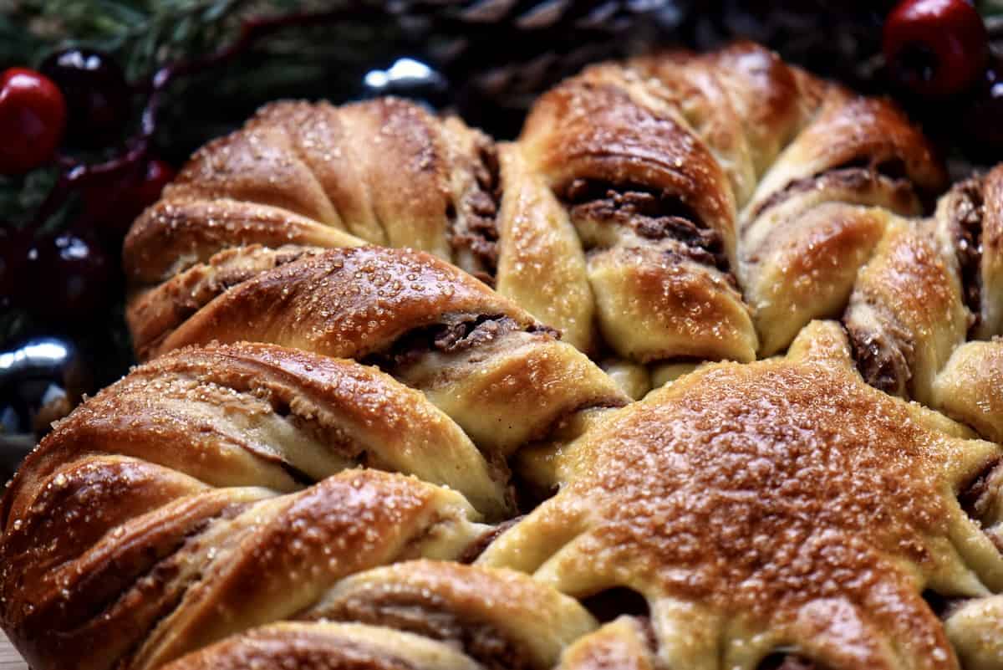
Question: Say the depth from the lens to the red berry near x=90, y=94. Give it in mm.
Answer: 461 mm

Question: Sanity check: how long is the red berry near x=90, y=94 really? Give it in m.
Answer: 0.026 m

